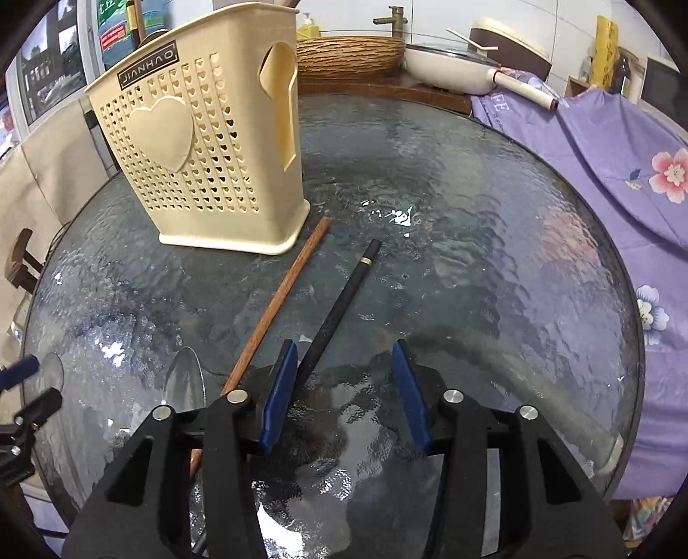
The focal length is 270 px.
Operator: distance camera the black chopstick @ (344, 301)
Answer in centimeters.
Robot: roughly 15.7 centimeters
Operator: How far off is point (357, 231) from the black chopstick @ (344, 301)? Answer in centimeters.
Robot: roughly 6.3 centimeters
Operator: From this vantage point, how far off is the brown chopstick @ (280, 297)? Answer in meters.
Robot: roughly 0.153 meters
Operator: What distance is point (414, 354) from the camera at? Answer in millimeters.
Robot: roughly 135 millimeters
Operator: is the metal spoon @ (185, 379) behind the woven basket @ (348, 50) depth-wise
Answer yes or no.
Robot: no
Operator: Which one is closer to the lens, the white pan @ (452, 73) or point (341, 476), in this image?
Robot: point (341, 476)
